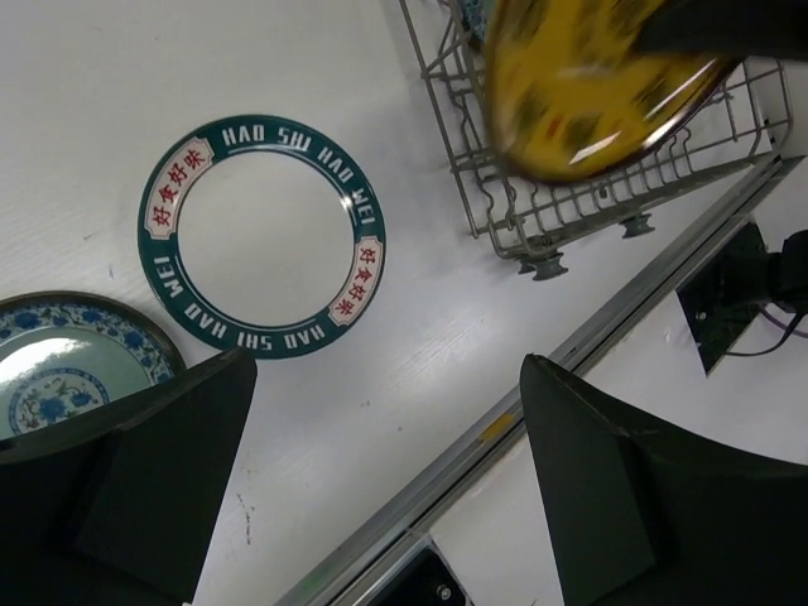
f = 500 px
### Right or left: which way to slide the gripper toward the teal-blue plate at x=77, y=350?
Should be left.

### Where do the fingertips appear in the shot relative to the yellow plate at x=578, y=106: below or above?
The fingertips appear below the yellow plate at x=578, y=106 in the shot.

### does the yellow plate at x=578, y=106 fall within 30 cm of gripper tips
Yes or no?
Yes

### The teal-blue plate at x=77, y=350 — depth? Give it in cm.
Close to 31.7 cm.

